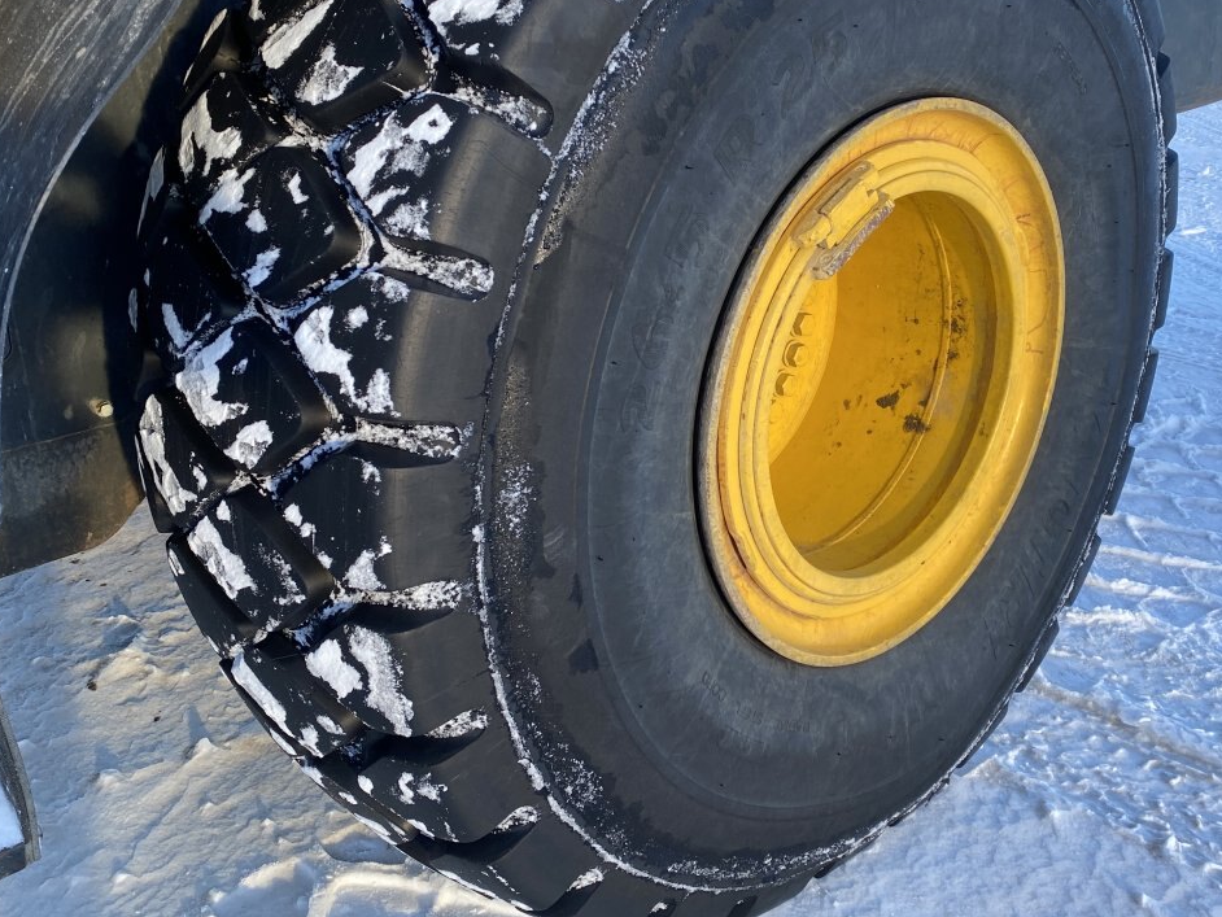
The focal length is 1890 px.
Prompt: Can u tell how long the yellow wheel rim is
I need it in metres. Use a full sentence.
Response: Measured along its longest side, the yellow wheel rim is about 0.85 metres.

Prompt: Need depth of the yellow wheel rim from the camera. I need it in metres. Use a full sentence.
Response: The yellow wheel rim sits 2.94 metres from the camera.

